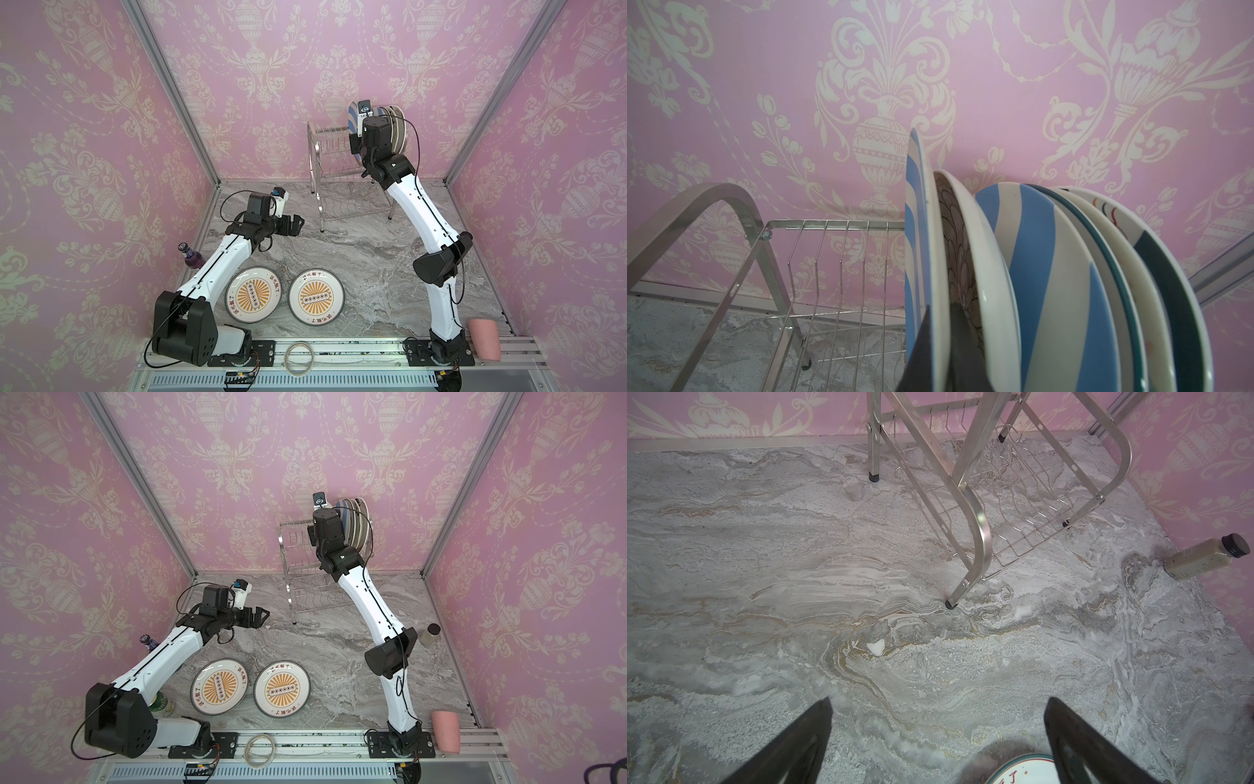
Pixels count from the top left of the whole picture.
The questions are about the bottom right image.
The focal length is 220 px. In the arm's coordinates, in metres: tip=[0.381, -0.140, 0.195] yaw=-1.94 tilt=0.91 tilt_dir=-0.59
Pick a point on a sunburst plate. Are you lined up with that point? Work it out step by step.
Sunburst plate: pixel (1023, 768)
Spot straight below the gripper: (893, 696)
Gap right in the image ~ 0.153 m
Gap up in the image ~ -0.073 m
Image right, in the arm's axes = (cos(yaw), sin(yaw)) = (cos(-1.94), sin(-1.94)) = (-0.361, -0.933)
Image up, in the arm's axes = (-sin(yaw), cos(yaw)) = (0.933, -0.361)
Move = gap right * image right + gap up * image up = 0.153 * (-0.361, -0.933) + (-0.073) * (0.933, -0.361) = (-0.123, -0.116) m
Target = tip + move = (0.381, -0.140) + (-0.123, -0.116) = (0.258, -0.256) m
Distance to move = sqrt((-0.123)**2 + (-0.116)**2) = 0.169 m
Lined up (within 0.02 m)? 0.169 >= 0.02, so no
